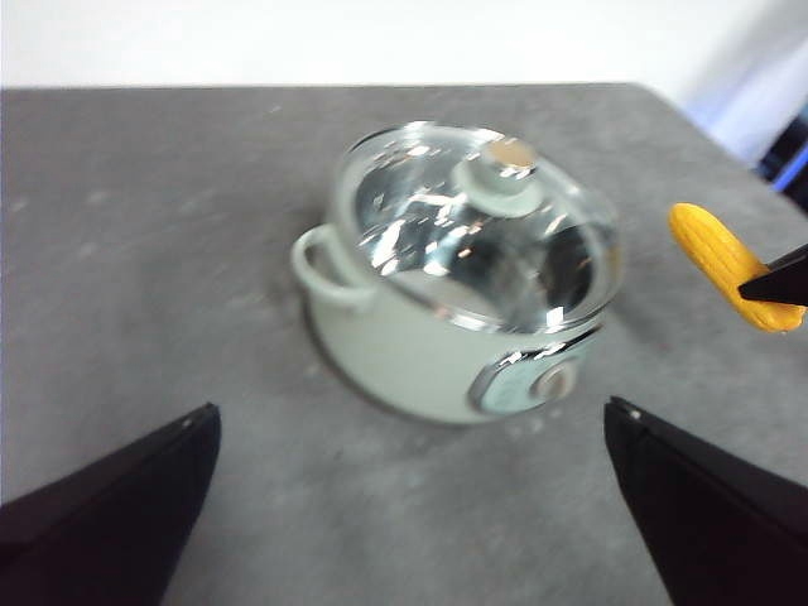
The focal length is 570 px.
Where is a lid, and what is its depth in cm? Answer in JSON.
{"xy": [452, 258], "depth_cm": 57.0}
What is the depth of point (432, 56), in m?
0.846
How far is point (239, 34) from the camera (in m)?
0.700
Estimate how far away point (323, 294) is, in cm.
38.8
